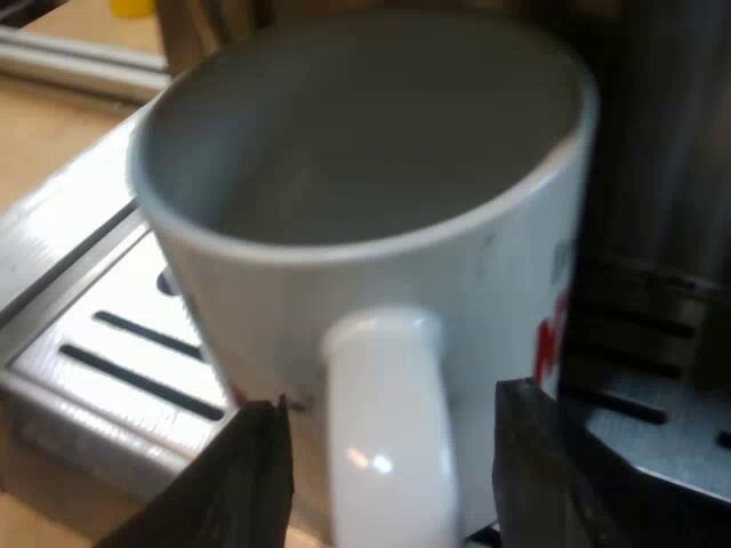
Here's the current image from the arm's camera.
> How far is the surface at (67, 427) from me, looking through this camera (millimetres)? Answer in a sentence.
In camera coordinates, the surface at (67, 427) has a depth of 209 mm.
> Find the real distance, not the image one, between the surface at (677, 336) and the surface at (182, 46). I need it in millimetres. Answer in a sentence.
The distance of the surface at (677, 336) from the surface at (182, 46) is about 188 mm.
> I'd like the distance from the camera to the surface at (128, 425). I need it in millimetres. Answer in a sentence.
Along the camera's viewing axis, the surface at (128, 425) is 206 mm out.
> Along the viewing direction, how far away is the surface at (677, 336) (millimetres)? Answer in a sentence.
The surface at (677, 336) lies at roughly 206 mm from the camera.
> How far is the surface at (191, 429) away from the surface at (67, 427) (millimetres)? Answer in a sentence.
The actual distance between the surface at (191, 429) and the surface at (67, 427) is close to 39 mm.
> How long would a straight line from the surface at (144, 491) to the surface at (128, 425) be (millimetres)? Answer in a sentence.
The estimated distance from the surface at (128, 425) to the surface at (144, 491) is 22 mm.
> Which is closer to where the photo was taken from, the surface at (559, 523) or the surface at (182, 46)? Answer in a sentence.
Of the surface at (559, 523) and the surface at (182, 46), nearest the camera position is the surface at (559, 523).
